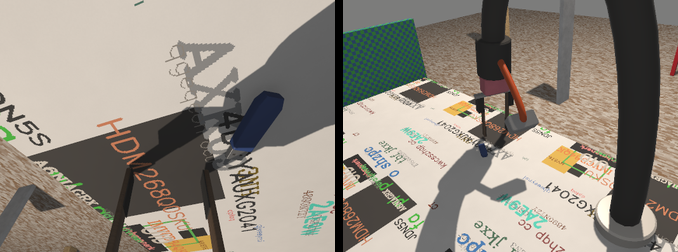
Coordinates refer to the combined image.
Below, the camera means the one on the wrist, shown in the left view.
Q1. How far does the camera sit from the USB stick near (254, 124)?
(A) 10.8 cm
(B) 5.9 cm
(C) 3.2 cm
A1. (A) 10.8 cm

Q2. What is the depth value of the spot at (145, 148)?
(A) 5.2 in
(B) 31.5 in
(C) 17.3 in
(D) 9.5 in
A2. (A) 5.2 in

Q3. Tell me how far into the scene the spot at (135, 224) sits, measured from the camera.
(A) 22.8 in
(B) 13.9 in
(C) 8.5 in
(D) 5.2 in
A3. (C) 8.5 in

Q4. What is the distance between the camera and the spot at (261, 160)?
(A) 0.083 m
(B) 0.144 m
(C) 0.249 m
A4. (B) 0.144 m

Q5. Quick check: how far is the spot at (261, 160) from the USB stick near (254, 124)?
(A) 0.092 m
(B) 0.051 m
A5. (B) 0.051 m

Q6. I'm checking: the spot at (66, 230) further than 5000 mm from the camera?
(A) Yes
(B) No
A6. (B) No

